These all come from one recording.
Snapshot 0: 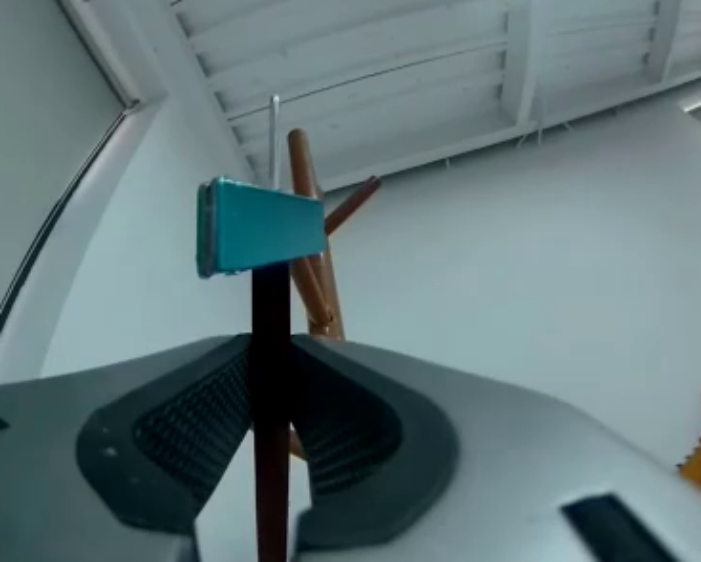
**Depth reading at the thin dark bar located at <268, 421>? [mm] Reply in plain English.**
The distance between the lens and the thin dark bar located at <268, 421> is 115 mm.

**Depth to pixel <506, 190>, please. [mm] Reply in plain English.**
Pixel <506, 190> sits 1764 mm from the camera.

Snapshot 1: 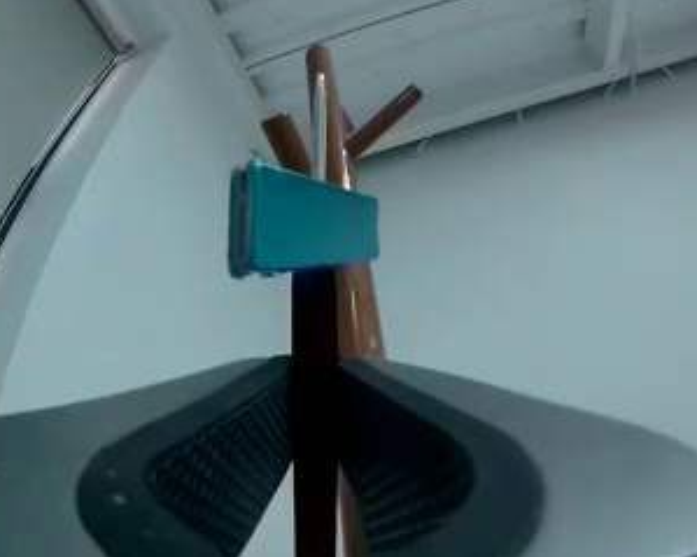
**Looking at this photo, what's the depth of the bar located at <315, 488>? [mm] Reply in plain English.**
The depth of the bar located at <315, 488> is 120 mm.

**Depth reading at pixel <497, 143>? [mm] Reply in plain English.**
Pixel <497, 143> sits 1723 mm from the camera.

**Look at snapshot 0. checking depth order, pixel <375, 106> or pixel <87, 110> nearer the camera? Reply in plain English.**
Comparing pixel <375, 106> and pixel <87, 110>, the smaller distance from the camera belongs to pixel <87, 110>.

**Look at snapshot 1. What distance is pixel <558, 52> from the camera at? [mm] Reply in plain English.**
The camera sees pixel <558, 52> at a depth of 1597 mm.

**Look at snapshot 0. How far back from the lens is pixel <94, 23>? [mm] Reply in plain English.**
Pixel <94, 23> is at a depth of 555 mm.

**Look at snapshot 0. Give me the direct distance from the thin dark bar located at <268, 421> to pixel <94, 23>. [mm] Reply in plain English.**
As the crow flies, the thin dark bar located at <268, 421> to pixel <94, 23> is 1511 mm.

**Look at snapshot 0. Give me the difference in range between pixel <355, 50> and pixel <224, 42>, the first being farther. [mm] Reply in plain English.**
Along the optical axis, pixel <355, 50> lies beyond pixel <224, 42> by 236 mm.

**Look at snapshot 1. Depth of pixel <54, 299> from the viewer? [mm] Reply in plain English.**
The estimated depth of pixel <54, 299> from the camera is 507 mm.

